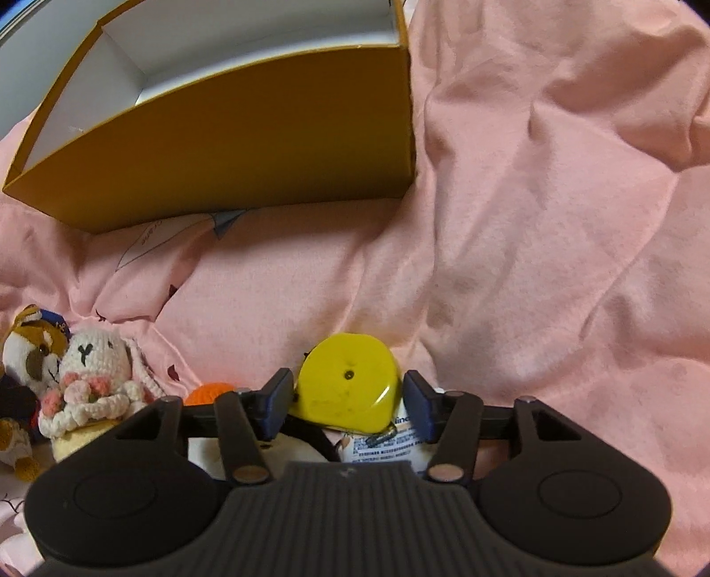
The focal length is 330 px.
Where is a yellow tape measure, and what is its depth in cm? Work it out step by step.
Position in the image: (346, 386)
Edges: (299, 369), (401, 395)
Span in the image = sqrt((401 - 299)**2 + (395 - 369)**2) = 105 px
Real span ~ 4.2 cm
Depth = focal length * real span / span in the image = 330 * 4.2 / 105 = 13.2 cm
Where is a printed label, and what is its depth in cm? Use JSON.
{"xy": [382, 448], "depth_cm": 11.5}
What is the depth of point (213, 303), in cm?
18.3
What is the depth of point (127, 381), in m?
0.17
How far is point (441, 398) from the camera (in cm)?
9.4
